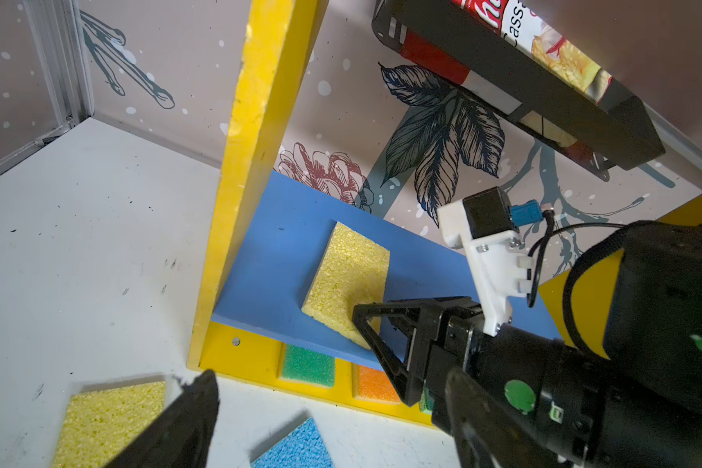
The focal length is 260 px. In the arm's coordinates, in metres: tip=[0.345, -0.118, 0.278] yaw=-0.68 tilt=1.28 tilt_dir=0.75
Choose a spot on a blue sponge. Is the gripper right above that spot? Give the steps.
Blue sponge: pixel (299, 452)
Where the gripper would land: (215, 466)
Offset right in the picture ≈ 0.083 m
Offset up in the picture ≈ 0.013 m
Picture right, in the arm's axes = (cos(yaw), sin(yaw)) = (cos(-0.68), sin(-0.68)) = (0.778, -0.629)
Picture up, in the arm's axes = (-sin(yaw), cos(yaw)) = (0.629, 0.778)
Move = offset right · picture right + offset up · picture up = 0.083 · (0.778, -0.629) + 0.013 · (0.629, 0.778) = (0.073, -0.042) m
Goal = tip + move = (0.345, -0.118) + (0.073, -0.042) = (0.418, -0.160) m
Distance to move = √(0.073² + (-0.042)²) = 0.084 m
Lined up (within 0.02 m)? 0.084 ≥ 0.02, so no
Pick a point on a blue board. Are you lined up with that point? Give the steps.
Blue board: pixel (297, 214)
Where the gripper would land: (215, 466)
Offset right in the picture ≈ 0.015 m
Offset up in the picture ≈ 0.212 m
Picture right, in the arm's axes = (cos(yaw), sin(yaw)) = (cos(-0.68), sin(-0.68)) = (0.778, -0.629)
Picture up, in the arm's axes = (-sin(yaw), cos(yaw)) = (0.629, 0.778)
Move = offset right · picture right + offset up · picture up = 0.015 · (0.778, -0.629) + 0.212 · (0.629, 0.778) = (0.145, 0.156) m
Goal = tip + move = (0.345, -0.118) + (0.145, 0.156) = (0.490, 0.038) m
Distance to move = √(0.145² + 0.156²) = 0.213 m
Lined up (within 0.02 m)? 0.213 ≥ 0.02, so no
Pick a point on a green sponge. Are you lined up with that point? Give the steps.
Green sponge: pixel (307, 367)
Where the gripper would land: (215, 466)
Offset right in the picture ≈ 0.081 m
Offset up in the picture ≈ 0.090 m
Picture right, in the arm's axes = (cos(yaw), sin(yaw)) = (cos(-0.68), sin(-0.68)) = (0.778, -0.629)
Picture up, in the arm's axes = (-sin(yaw), cos(yaw)) = (0.629, 0.778)
Move = offset right · picture right + offset up · picture up = 0.081 · (0.778, -0.629) + 0.090 · (0.629, 0.778) = (0.120, 0.019) m
Goal = tip + move = (0.345, -0.118) + (0.120, 0.019) = (0.465, -0.099) m
Distance to move = √(0.120² + 0.019²) = 0.121 m
Lined up (within 0.02 m)? 0.121 ≥ 0.02, so no
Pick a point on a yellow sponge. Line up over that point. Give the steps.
Yellow sponge: pixel (351, 272)
Where the gripper would land: (215, 466)
Offset right in the picture ≈ 0.077 m
Offset up in the picture ≈ 0.138 m
Picture right, in the arm's axes = (cos(yaw), sin(yaw)) = (cos(-0.68), sin(-0.68)) = (0.778, -0.629)
Picture up, in the arm's axes = (-sin(yaw), cos(yaw)) = (0.629, 0.778)
Move = offset right · picture right + offset up · picture up = 0.077 · (0.778, -0.629) + 0.138 · (0.629, 0.778) = (0.147, 0.059) m
Goal = tip + move = (0.345, -0.118) + (0.147, 0.059) = (0.492, -0.059) m
Distance to move = √(0.147² + 0.059²) = 0.158 m
Lined up already (within 0.02 m)? 0.158 ≥ 0.02, so no
